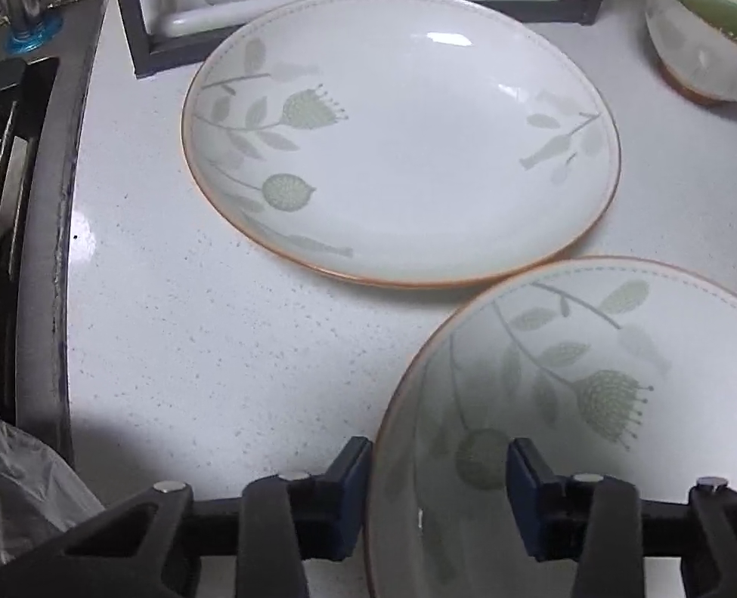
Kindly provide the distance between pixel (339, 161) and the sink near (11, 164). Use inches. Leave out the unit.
7.6
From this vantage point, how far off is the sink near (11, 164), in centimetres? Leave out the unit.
27.0
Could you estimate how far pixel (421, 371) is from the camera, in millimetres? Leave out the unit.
166
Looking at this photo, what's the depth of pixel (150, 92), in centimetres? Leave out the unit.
27.4
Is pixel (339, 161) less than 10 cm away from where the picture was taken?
no
